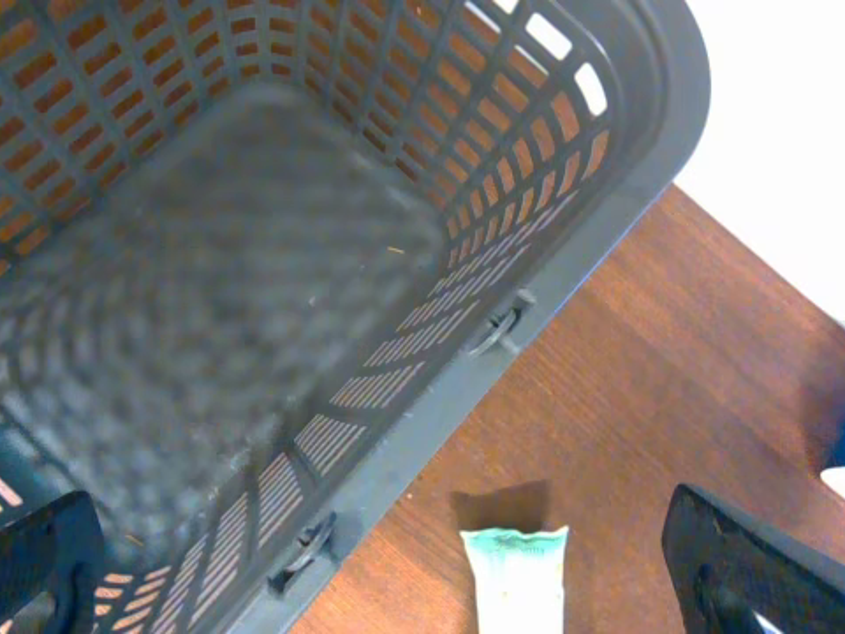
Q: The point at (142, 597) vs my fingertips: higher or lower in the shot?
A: lower
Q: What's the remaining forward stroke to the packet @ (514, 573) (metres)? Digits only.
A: 0.250
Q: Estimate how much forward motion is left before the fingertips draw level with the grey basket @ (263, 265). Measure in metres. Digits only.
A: 0.356
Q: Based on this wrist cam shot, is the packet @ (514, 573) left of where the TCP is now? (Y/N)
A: N
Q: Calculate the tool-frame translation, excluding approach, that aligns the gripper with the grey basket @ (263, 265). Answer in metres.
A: left by 0.100 / down by 0.089
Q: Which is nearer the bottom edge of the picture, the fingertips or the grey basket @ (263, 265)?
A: the fingertips
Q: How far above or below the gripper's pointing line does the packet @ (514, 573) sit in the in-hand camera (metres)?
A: down by 0.312
